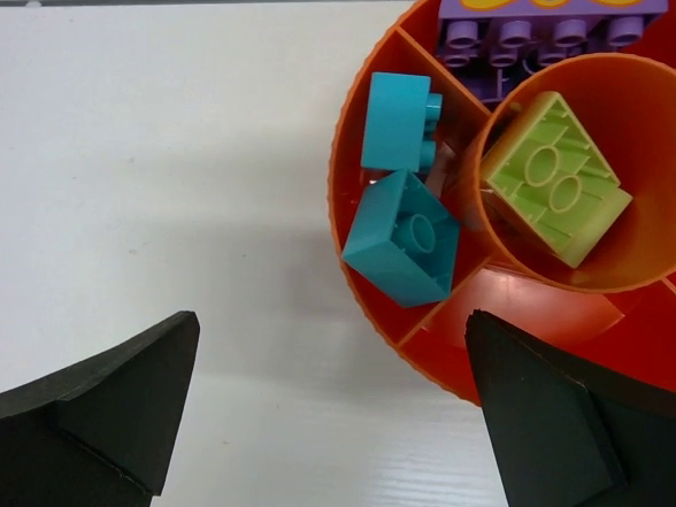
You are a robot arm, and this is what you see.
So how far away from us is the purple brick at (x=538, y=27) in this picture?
13.7 centimetres.

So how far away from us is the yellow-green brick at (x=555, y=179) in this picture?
13.9 centimetres.

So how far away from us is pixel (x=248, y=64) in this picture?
24.7 centimetres.

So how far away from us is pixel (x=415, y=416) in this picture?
23.8 centimetres.

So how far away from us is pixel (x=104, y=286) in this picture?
26.1 centimetres.

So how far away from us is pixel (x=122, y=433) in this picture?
9.6 centimetres.

